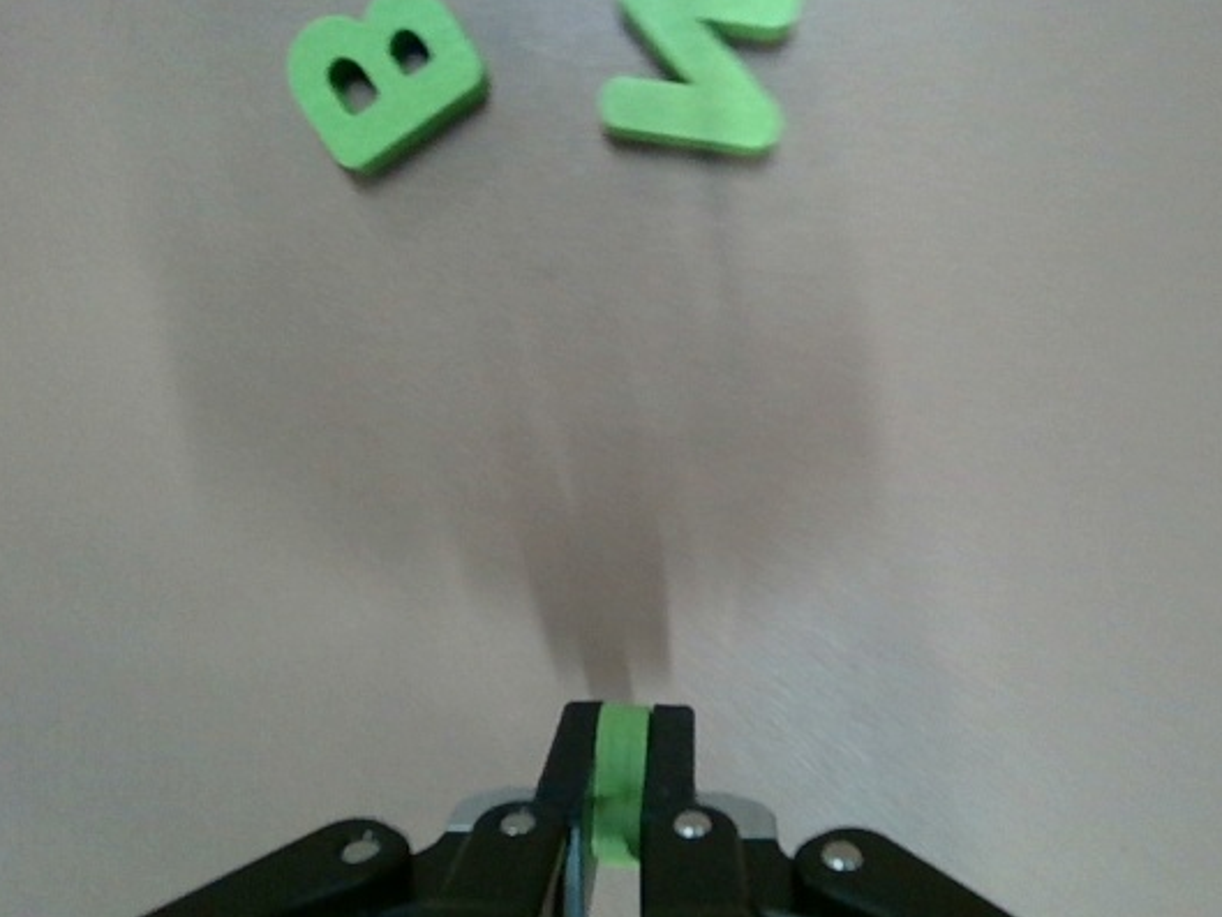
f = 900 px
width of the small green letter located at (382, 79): 3.1 cm
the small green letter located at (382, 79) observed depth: 15.6 cm
